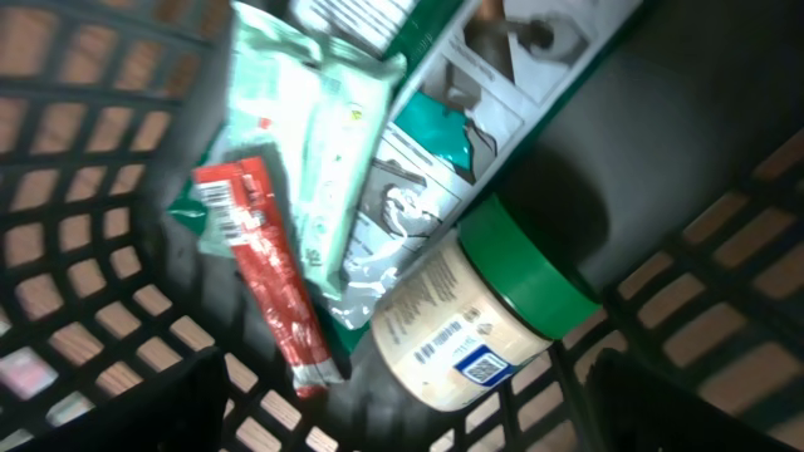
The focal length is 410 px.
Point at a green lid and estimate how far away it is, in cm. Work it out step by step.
Position in the image: (545, 299)
Edge pixels: (468, 214), (573, 327)
Span in pixels = sqrt((573 - 468)^2 + (327 - 214)^2) = 154 px
Physical span: about 6.1 cm
Depth = focal length * physical span / span in pixels = 410 * 6.1 / 154 = 16.2 cm
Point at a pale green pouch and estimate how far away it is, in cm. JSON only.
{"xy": [358, 77], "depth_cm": 17.9}
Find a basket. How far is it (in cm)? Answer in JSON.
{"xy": [121, 301], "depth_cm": 22.9}
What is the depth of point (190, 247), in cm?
25.7
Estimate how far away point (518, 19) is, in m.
0.18
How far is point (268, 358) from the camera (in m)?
0.26
